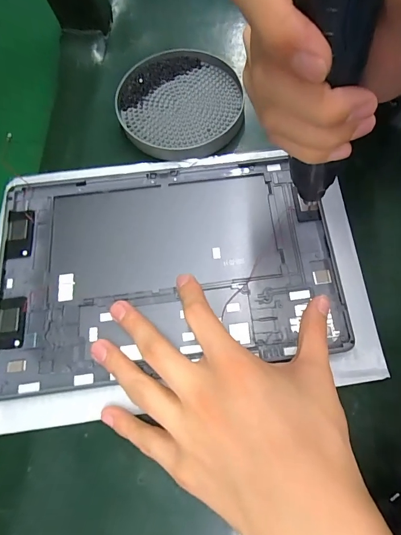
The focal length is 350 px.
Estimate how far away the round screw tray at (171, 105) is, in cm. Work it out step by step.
Edge pixels: (114, 104), (244, 104)
Physical size: about 11.9 cm
Size in the image = 244 - 114 = 130 px
Distance from the camera = focal length * physical size / size in the image = 350 * 11.9 / 130 = 32.0 cm
